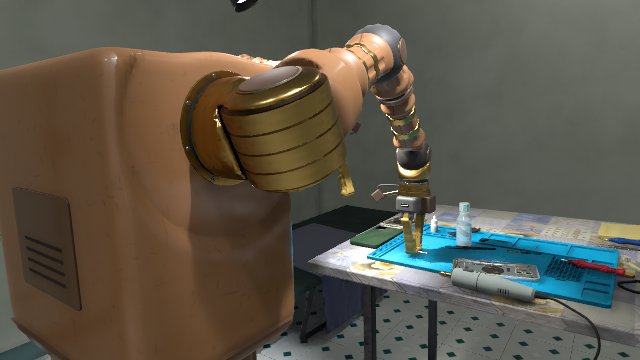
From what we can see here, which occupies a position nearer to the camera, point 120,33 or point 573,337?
point 573,337

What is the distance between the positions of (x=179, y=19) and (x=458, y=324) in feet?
7.13

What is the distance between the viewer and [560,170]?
2418mm

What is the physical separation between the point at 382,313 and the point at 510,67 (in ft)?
5.23

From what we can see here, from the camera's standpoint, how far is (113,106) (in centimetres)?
35.8

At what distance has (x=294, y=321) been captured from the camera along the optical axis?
2.14 m

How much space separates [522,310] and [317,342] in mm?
1396

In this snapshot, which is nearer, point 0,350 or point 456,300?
point 456,300

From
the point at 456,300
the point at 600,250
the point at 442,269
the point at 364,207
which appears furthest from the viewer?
the point at 364,207

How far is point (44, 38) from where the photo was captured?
6.019ft

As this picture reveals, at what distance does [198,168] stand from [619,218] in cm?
254.5

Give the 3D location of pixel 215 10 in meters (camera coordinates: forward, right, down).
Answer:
(2.545, -0.627, -1.016)

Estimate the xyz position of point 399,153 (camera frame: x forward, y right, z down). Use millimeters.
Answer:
(903, 169, -56)

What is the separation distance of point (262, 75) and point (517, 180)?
249.8cm

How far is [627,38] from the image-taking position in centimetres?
214.7

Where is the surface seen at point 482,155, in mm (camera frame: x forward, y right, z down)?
(2665, 1021, -154)

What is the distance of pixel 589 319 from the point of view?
645 mm

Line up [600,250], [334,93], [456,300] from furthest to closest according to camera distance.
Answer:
[600,250], [456,300], [334,93]

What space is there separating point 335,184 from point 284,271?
9.337 ft

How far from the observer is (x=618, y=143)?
2236 mm

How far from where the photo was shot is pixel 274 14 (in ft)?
9.67

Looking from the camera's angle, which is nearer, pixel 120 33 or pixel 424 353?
pixel 424 353

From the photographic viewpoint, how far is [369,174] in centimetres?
318.2
